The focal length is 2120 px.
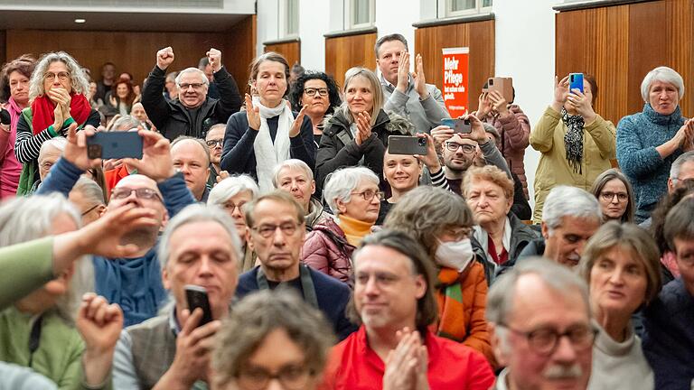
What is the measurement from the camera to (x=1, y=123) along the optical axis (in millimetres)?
14606

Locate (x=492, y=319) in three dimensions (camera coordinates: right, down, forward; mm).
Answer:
(382, 328, 5581)

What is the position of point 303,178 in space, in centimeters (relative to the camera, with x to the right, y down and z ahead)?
(-24, -9, 1137)

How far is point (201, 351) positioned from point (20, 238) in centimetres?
54

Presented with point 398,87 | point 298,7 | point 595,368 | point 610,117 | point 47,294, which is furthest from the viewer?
point 298,7

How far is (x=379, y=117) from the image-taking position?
13.0 m

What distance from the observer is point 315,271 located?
818 cm

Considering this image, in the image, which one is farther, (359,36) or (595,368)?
(359,36)

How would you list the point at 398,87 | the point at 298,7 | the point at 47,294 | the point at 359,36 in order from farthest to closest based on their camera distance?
1. the point at 298,7
2. the point at 359,36
3. the point at 398,87
4. the point at 47,294

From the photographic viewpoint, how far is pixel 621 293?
694 cm

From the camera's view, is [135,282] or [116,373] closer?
[116,373]

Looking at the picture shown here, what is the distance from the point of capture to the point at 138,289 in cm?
782

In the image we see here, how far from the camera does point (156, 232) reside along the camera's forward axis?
26.8 feet

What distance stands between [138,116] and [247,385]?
1631cm

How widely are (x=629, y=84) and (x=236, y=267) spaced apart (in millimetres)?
11794

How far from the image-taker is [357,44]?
27.5 meters

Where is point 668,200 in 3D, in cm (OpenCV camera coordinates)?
(138, 3, 907)

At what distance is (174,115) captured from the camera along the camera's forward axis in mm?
15843

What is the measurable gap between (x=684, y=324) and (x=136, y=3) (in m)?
29.1

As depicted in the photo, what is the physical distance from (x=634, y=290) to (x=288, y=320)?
2.41 m

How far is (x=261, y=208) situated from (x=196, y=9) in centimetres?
2764

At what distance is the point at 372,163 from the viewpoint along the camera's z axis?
12342 mm

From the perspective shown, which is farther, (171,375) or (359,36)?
(359,36)
